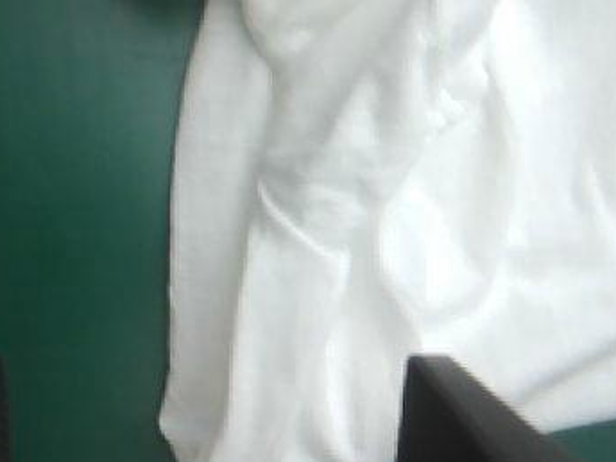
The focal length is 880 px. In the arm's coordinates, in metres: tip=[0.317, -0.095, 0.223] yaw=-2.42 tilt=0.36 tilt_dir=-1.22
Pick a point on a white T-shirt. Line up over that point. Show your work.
White T-shirt: at (482, 126)
Going straight down, the gripper lands at: (141, 279)
Gap right in the picture: about 0.104 m
Gap up in the picture: about 0.043 m
Picture right, in the arm's axes = (cos(yaw), sin(yaw)) = (cos(-2.42), sin(-2.42)) = (-0.751, -0.661)
Picture up, in the arm's axes = (-sin(yaw), cos(yaw)) = (0.661, -0.751)
Move = gap right * picture right + gap up * picture up = 0.104 * (-0.751, -0.661) + 0.043 * (0.661, -0.751) = (-0.050, -0.101) m
Target = tip + move = (0.317, -0.095) + (-0.050, -0.101) = (0.267, -0.196) m
Distance to move = sqrt((-0.050)^2 + (-0.101)^2) = 0.113 m
Lined up before moving (within 0.02 m)? 0.113 >= 0.02, so no
